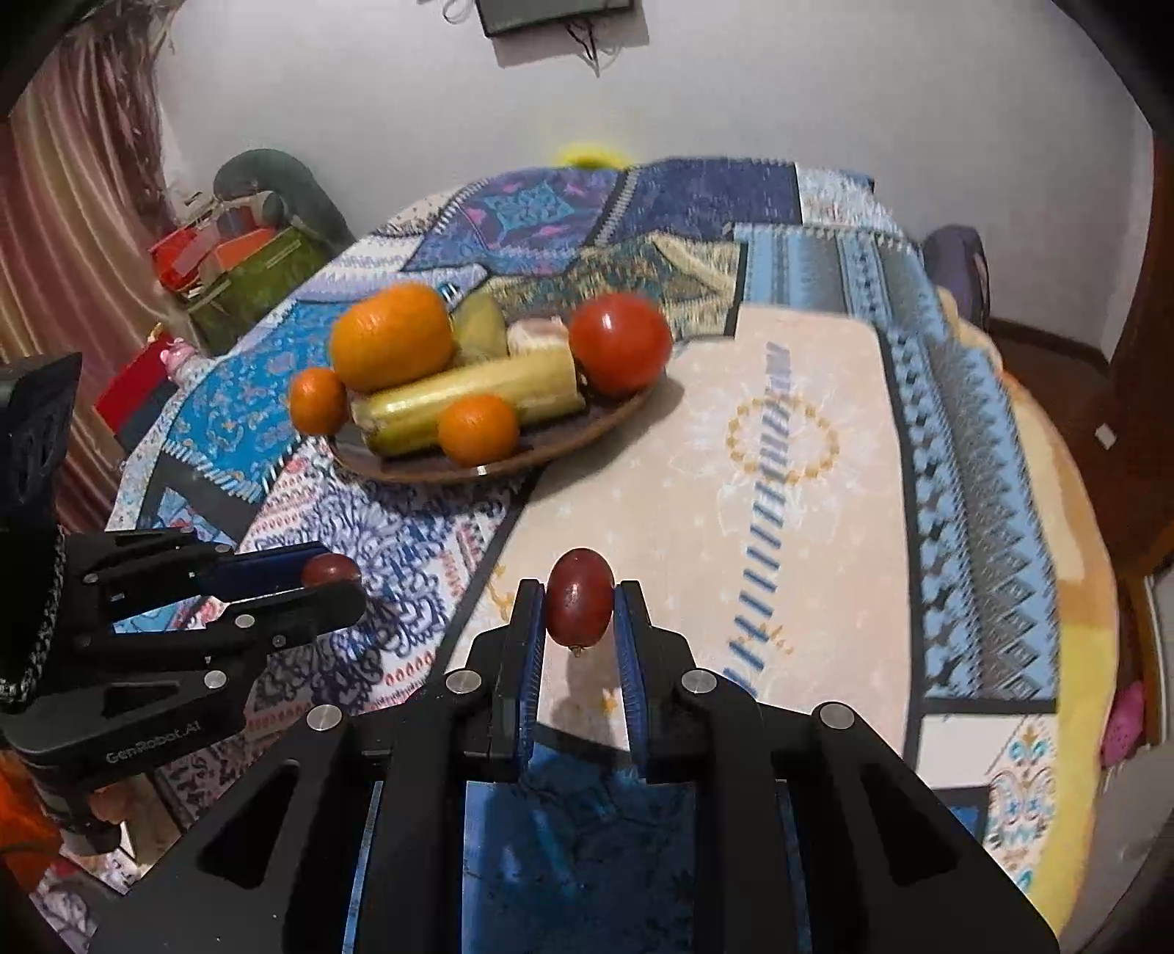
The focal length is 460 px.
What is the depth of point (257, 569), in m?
0.14
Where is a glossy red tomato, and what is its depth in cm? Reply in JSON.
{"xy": [621, 339], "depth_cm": 18.9}
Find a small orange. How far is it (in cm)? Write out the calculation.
Pixel: (478, 425)
Opposite edges: (439, 439), (517, 419)
Span in pixels = √((517 − 439)² + (439 − 419)²) = 81 px
Real span ≈ 3.4 cm
Distance from the camera = focal length × real span / span in pixels = 460 × 3.4 / 81 = 19.3 cm
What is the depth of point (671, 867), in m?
0.10
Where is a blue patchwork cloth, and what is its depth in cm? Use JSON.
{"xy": [682, 197], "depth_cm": 40.1}
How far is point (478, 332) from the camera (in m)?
0.25
